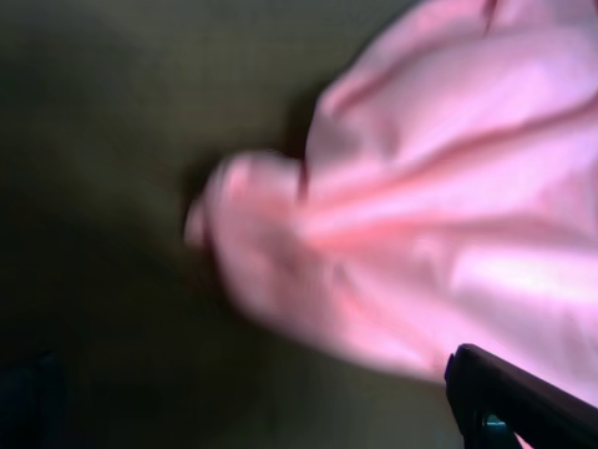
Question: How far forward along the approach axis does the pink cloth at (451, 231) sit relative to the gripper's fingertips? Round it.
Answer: The pink cloth at (451, 231) is 0.09 metres ahead.

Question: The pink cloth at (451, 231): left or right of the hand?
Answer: Hmm, right.

